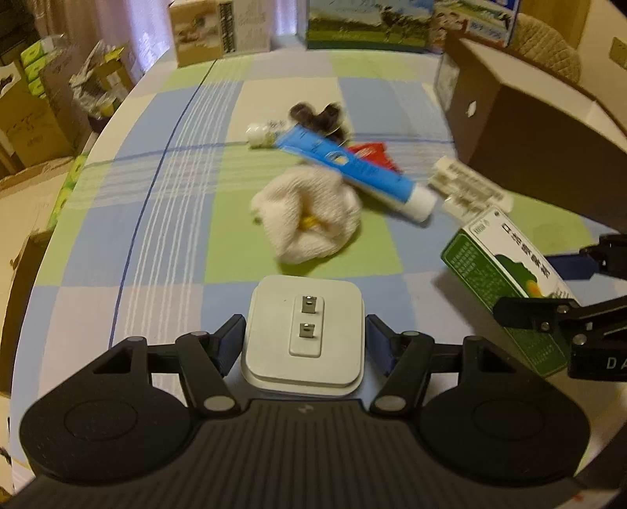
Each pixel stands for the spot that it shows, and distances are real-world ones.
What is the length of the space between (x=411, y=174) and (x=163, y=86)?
423 mm

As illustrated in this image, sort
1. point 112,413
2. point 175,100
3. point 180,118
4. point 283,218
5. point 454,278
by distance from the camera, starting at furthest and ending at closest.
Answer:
point 175,100, point 180,118, point 454,278, point 283,218, point 112,413

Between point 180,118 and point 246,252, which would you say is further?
point 180,118

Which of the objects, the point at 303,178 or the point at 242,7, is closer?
the point at 303,178

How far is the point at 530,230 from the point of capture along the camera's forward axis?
0.241m

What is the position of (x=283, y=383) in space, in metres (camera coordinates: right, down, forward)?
(-0.011, 0.063, 0.127)

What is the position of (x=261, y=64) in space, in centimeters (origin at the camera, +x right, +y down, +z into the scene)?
(-7.9, -32.4, 43.4)

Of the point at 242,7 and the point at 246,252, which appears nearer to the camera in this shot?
the point at 246,252

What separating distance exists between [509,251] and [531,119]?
15.9 cm

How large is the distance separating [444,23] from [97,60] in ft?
3.621

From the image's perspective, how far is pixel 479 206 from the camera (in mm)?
230

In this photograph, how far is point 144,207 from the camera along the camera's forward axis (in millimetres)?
249

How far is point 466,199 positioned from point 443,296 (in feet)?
0.317

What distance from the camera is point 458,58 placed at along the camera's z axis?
28.0 centimetres

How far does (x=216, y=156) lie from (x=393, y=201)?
18.7 centimetres

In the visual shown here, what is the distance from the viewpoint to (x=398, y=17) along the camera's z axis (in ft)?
1.428

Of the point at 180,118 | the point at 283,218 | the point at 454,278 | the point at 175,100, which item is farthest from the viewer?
the point at 175,100

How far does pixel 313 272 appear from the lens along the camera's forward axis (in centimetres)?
21.3

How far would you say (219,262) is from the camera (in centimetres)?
21.6

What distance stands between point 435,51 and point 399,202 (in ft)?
1.922

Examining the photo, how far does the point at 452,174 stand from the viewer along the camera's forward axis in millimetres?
243

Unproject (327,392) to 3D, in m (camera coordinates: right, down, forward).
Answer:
(0.010, 0.067, 0.125)

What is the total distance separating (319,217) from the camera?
196mm
